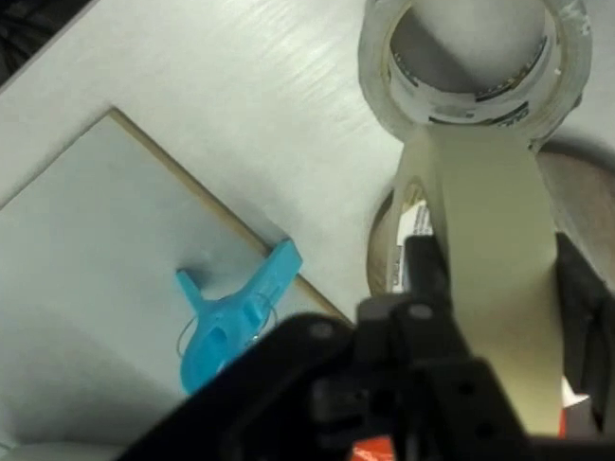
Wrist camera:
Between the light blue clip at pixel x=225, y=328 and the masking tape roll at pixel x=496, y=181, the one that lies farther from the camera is the light blue clip.
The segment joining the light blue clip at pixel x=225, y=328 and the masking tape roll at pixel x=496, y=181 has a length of 25 centimetres.
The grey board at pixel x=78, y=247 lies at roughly 47 centimetres from the camera.
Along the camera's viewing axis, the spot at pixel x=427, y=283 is 14 centimetres out.
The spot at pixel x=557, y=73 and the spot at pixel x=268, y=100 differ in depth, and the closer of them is the spot at pixel x=557, y=73.
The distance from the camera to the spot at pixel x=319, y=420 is 12 centimetres.
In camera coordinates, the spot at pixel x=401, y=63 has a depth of 36 centimetres.
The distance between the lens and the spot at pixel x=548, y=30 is 33 centimetres.
